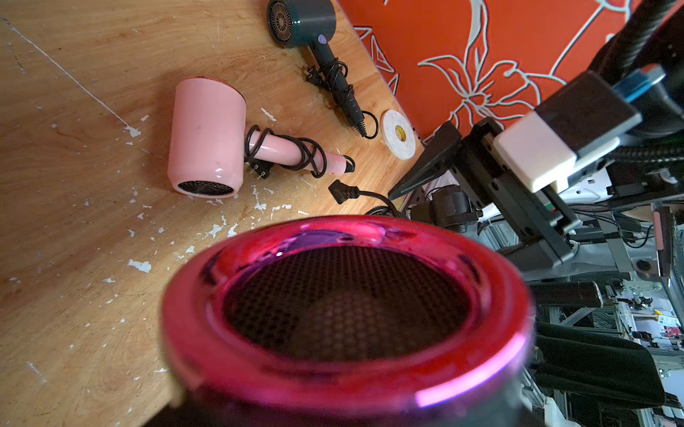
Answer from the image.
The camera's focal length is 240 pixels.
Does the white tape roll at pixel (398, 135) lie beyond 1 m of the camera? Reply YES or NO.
NO

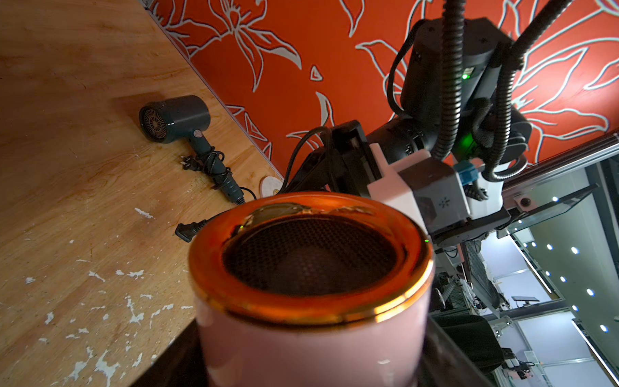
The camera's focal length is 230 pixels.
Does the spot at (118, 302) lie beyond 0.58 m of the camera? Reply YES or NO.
NO

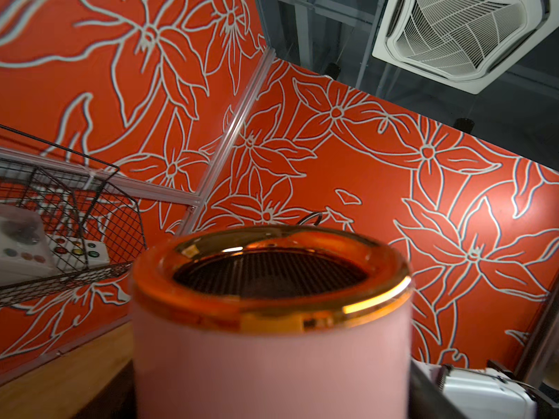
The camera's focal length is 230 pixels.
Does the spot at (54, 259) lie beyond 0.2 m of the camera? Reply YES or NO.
YES

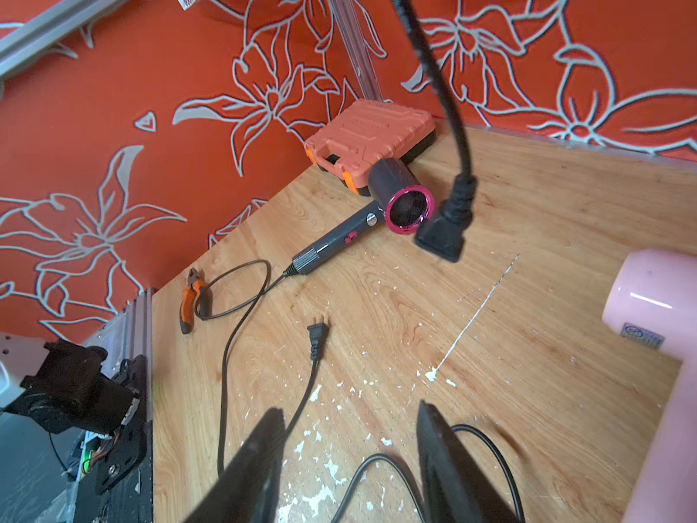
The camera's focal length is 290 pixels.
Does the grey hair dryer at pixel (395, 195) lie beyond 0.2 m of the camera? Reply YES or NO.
YES

